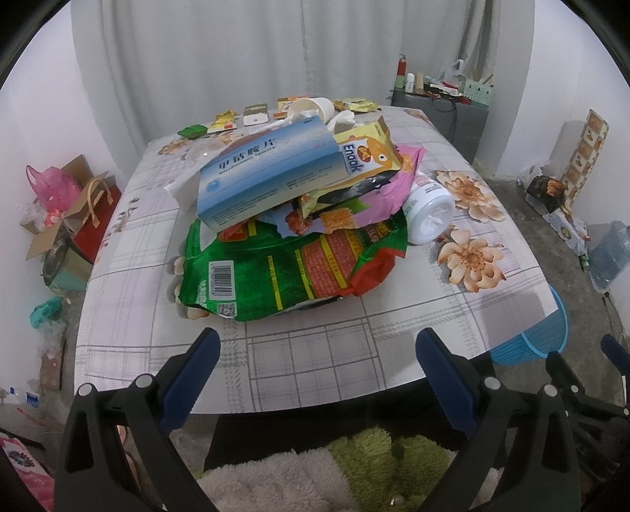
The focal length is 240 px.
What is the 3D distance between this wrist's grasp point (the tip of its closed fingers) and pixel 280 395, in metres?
0.070

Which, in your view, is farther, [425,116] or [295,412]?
[425,116]

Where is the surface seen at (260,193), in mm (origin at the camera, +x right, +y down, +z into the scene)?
(-44, -58, 187)

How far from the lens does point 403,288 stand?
204 millimetres

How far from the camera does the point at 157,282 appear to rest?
21.9 centimetres

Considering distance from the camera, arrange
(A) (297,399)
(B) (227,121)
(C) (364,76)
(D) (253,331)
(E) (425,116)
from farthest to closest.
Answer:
(C) (364,76) > (E) (425,116) > (B) (227,121) > (D) (253,331) > (A) (297,399)

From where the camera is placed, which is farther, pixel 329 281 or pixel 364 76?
pixel 364 76

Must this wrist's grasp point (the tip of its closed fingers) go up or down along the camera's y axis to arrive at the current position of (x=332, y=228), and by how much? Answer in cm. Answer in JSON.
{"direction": "up", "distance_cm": 6.4}

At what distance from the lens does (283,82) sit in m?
0.864

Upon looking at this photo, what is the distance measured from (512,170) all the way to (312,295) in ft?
5.338

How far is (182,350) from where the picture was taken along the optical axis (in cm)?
17.7

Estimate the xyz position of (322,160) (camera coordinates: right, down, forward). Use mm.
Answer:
(6, -80, 174)

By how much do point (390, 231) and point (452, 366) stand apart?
12.5 cm

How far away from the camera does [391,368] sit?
6.49 inches

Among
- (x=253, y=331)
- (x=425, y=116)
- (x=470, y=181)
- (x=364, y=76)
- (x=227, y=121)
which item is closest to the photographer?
(x=253, y=331)

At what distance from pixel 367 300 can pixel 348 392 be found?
78mm

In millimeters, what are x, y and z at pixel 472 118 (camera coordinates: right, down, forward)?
(815, -760, 890)

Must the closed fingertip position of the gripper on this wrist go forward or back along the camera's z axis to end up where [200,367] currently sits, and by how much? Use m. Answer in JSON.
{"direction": "back", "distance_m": 0.046}

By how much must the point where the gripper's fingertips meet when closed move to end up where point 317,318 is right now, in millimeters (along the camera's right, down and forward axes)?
(2, 8, 62)

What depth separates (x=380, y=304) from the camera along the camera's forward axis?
19.7 cm

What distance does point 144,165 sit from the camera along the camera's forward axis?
403mm

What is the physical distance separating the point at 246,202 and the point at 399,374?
182 millimetres

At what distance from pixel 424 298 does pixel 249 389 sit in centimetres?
16.2

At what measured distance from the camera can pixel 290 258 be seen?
8.81 inches

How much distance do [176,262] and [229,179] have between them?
112 mm

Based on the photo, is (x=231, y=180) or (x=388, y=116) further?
(x=388, y=116)

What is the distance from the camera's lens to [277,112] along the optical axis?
1.477 ft
